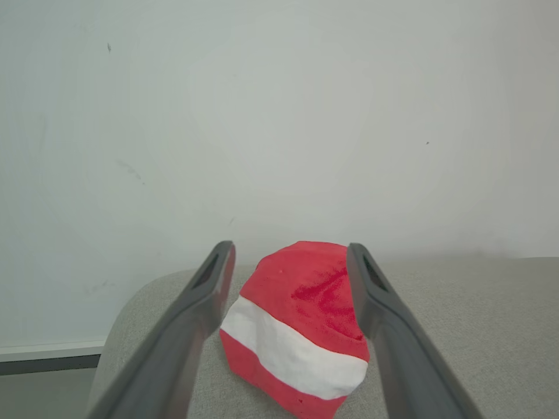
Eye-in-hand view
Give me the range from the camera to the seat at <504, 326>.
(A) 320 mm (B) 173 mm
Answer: (A)
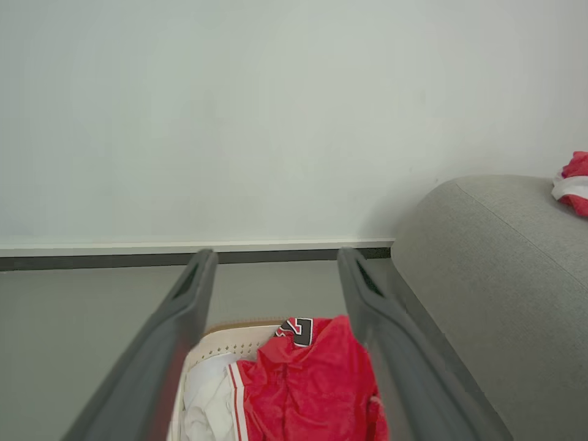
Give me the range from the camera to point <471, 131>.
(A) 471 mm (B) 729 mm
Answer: (B)
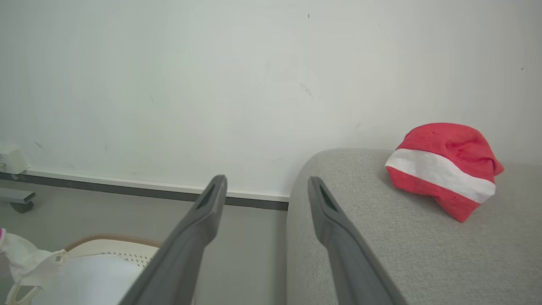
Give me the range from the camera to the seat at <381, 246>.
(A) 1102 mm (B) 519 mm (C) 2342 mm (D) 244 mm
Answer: (D)
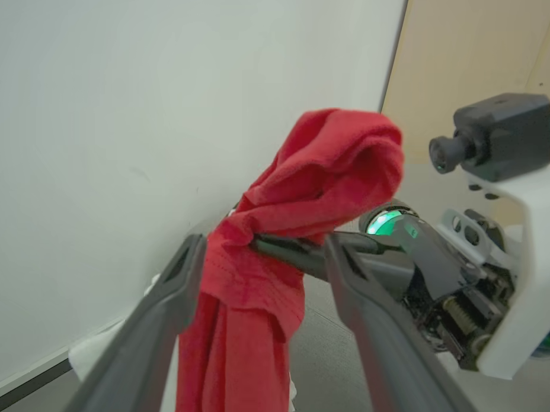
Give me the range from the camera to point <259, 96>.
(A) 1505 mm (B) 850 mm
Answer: (B)
